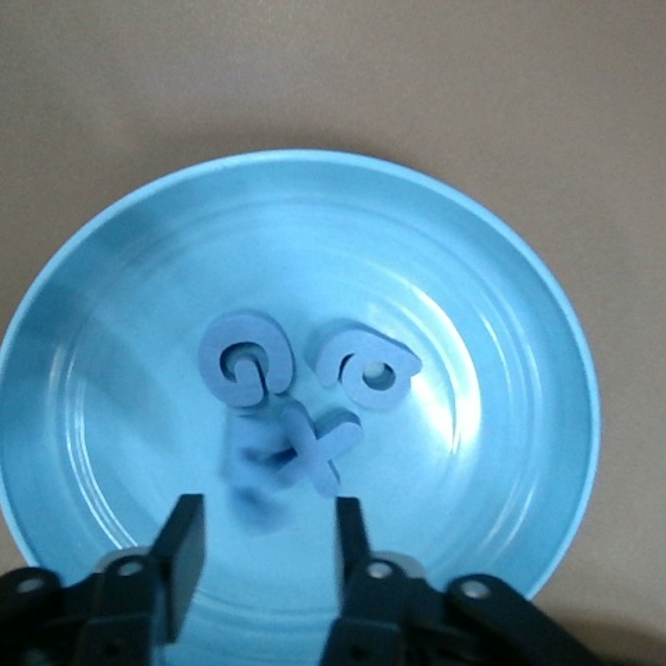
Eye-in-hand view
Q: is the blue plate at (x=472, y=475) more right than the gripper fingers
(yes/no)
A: yes
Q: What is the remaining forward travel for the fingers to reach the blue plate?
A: about 3.3 centimeters
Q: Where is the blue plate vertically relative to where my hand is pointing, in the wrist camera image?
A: 0.9 centimeters up
